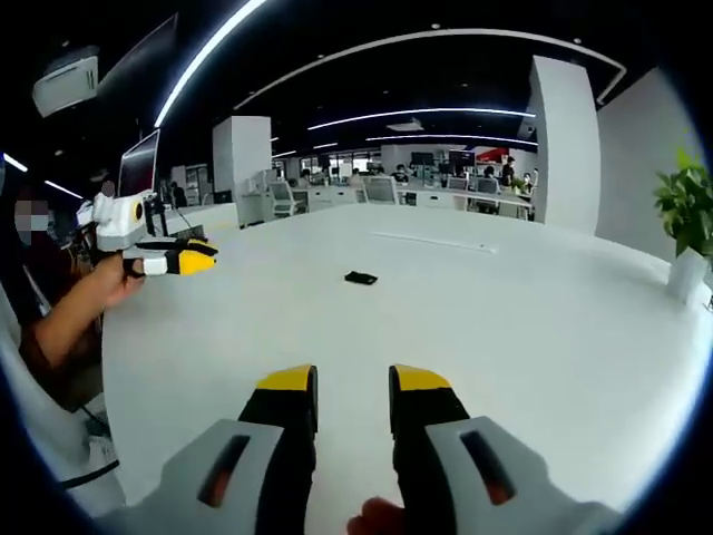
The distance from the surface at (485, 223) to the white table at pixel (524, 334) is 59.3 centimeters.
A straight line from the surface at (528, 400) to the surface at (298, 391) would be 16.3 centimeters long.
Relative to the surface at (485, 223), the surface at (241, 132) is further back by 320.0 centimeters.
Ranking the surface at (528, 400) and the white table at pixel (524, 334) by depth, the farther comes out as the white table at pixel (524, 334).
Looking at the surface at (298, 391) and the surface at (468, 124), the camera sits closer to the surface at (298, 391).
